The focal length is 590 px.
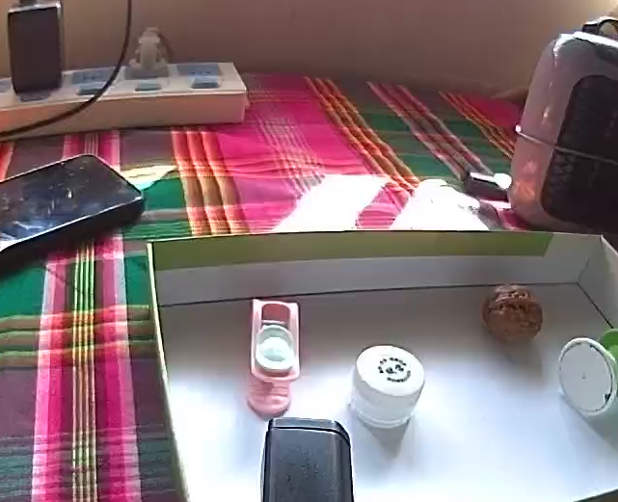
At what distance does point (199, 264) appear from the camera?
0.816ft

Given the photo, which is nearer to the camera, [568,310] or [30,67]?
[568,310]

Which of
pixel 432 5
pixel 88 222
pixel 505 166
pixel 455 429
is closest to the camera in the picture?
pixel 455 429

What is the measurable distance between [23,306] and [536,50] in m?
0.57

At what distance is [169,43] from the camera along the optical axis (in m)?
0.54

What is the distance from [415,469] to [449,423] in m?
0.03

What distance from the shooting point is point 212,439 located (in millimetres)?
201

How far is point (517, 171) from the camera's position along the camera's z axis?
0.36 meters

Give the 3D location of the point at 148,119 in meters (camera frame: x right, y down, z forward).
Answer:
(-0.113, -0.098, 0.414)

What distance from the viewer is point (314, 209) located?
341 millimetres

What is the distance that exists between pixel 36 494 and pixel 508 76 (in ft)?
1.98

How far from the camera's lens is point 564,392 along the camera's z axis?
250mm

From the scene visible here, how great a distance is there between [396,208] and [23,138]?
26.4 cm

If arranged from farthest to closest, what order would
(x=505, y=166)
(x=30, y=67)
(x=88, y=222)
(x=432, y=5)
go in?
(x=432, y=5)
(x=505, y=166)
(x=30, y=67)
(x=88, y=222)

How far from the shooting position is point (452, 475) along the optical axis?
0.20 m

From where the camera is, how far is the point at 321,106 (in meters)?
0.49

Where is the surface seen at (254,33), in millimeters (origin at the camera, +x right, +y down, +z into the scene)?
(-52, -214, 550)

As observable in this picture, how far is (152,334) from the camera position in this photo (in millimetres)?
242

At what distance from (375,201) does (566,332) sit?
13.7 cm

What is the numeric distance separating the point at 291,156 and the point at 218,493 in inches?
10.01

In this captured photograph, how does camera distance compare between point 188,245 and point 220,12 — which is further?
point 220,12

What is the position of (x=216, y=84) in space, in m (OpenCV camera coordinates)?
(-0.067, -0.125, 0.426)

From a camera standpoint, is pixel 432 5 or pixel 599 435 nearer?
pixel 599 435
